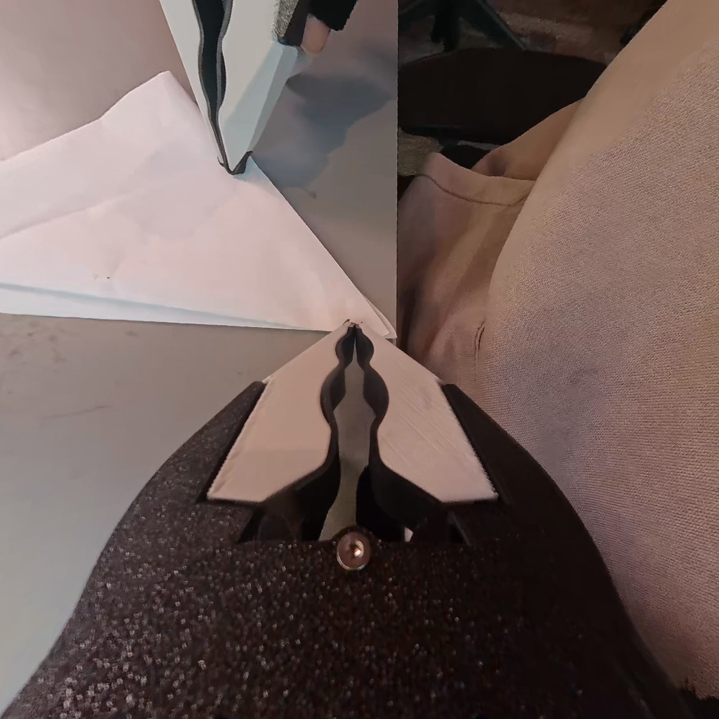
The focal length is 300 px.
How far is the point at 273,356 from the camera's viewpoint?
15.2 centimetres

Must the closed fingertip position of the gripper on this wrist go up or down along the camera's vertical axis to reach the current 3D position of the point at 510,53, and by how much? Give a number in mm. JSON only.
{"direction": "up", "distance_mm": 274}

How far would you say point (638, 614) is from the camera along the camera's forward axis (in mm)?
110

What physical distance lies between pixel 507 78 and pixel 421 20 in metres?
1.191

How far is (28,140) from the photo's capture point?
0.510 feet

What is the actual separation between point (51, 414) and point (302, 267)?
0.437 ft

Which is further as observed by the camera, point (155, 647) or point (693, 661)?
point (693, 661)

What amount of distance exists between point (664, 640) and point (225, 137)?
0.266 m

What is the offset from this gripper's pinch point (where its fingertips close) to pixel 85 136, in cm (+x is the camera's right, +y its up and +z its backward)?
(-14.5, 10.3, -0.7)

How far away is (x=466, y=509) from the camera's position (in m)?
0.063

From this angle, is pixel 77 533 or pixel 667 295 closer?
pixel 667 295

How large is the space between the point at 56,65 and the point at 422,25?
1408 mm

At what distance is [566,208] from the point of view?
13.1cm

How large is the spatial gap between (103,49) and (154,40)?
28mm

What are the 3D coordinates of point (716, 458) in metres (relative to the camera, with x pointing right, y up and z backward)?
(0.110, -0.030, -0.093)

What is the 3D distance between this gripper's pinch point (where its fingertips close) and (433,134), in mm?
238

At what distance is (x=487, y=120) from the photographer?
0.272 m

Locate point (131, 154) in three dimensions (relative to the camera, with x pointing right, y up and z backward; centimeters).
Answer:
(-12.1, 10.9, -16.1)

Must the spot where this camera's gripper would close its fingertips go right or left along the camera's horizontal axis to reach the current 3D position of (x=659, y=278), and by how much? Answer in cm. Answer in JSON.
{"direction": "right", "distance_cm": 10.7}

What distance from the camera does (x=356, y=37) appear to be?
19.1cm

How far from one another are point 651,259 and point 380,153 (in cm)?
14.5

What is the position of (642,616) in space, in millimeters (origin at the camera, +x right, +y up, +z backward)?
(102, -93, -109)

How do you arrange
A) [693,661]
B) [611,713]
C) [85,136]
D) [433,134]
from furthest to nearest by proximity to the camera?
[433,134] → [85,136] → [693,661] → [611,713]

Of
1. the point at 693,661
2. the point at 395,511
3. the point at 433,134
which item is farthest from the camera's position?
the point at 433,134

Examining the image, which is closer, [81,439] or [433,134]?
[81,439]

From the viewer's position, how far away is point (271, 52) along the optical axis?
4.56 inches

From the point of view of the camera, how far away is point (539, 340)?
0.137 metres
